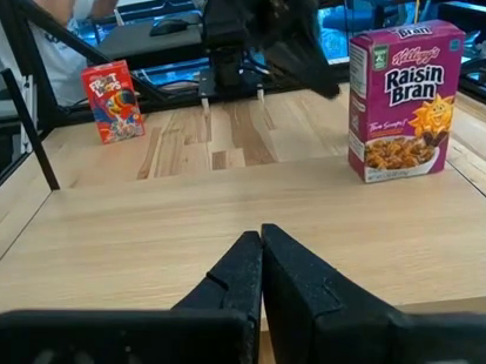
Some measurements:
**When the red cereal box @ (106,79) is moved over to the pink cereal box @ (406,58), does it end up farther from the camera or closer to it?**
closer

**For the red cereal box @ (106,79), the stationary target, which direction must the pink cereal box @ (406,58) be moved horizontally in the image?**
left

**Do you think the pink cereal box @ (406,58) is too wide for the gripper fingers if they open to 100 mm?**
no

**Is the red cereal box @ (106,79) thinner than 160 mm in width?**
yes

